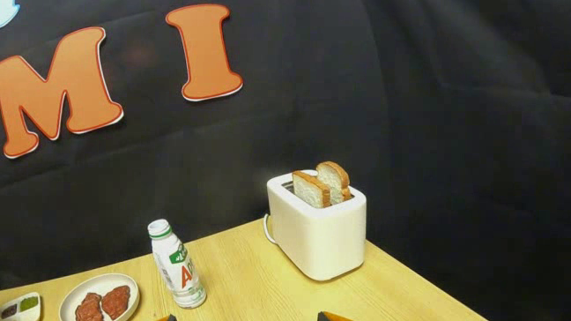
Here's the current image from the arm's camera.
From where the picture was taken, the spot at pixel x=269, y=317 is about 0.365 m away.
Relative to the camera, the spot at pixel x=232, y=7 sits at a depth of 0.636 m.
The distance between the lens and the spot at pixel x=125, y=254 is 0.641 m.
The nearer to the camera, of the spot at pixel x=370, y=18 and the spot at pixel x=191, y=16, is the spot at pixel x=191, y=16.
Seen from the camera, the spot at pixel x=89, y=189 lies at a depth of 0.574 m.
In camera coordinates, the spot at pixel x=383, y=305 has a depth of 0.352 m.
